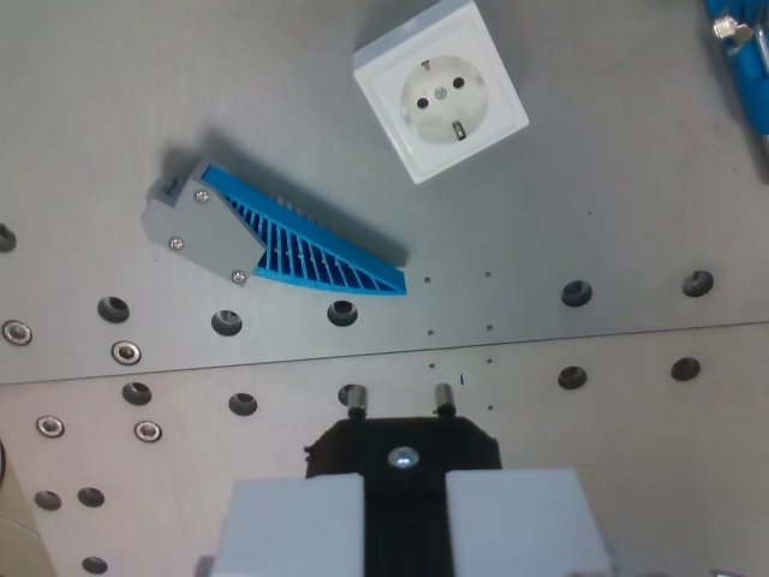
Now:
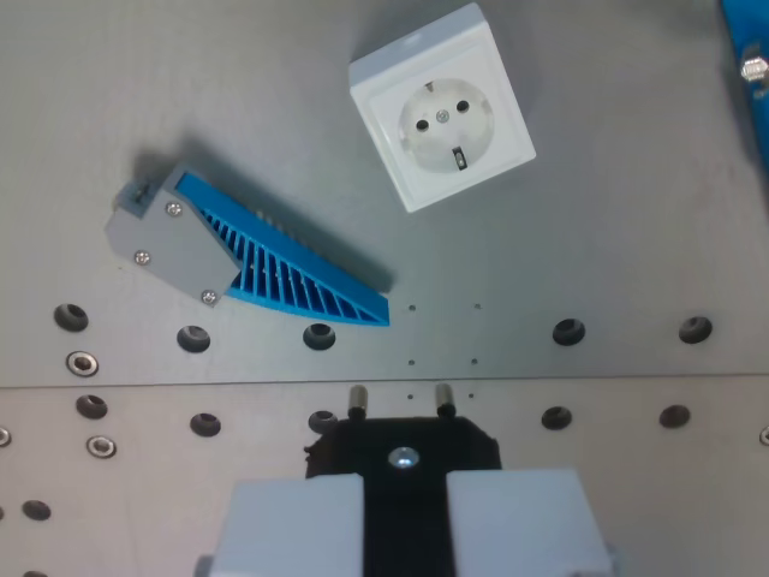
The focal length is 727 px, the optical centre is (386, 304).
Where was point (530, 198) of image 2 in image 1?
[529, 167]
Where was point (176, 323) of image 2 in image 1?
[210, 309]
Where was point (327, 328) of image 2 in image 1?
[349, 305]
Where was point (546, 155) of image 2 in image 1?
[539, 122]
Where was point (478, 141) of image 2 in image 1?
[475, 113]
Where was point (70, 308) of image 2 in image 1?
[111, 301]
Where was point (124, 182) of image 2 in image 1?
[155, 177]
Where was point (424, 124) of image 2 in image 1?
[424, 102]
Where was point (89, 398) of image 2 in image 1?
[134, 386]
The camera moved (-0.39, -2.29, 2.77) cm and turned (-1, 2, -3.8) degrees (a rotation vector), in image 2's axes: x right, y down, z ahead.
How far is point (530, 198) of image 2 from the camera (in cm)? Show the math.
Match in image 1: (529, 167)
Lens distortion: small
Without the rotation = (529, 167) rotated by (1, -2, 3.8) degrees = (512, 164)
Shift in y = 164 − 198 = -34 px
Pixels from centre = 164 − 304 = -140 px
Depth = (focal length × move down − pixels from centre × move ahead) / shift = (727 × (-2.29) − (-140) × 2.77) / (-34) = (-1664.83 − (-387.8)) / (-34) = -1277.03 / (-34) = 37.6 cm
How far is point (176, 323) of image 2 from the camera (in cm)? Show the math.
Match in image 1: (210, 309)
Lens distortion: small
Without the rotation = (210, 309) rotated by (1, -2, 3.8) degrees = (183, 284)
Shift in y = 284 − 323 = -39 px
Pixels from centre = 284 − 304 = -20 px
Depth = (focal length × move down − pixels from centre × move ahead) / shift = (727 × (-2.29) − (-20) × 2.77) / (-39) = (-1664.83 − (-55.4)) / (-39) = -1609.43 / (-39) = 41.3 cm
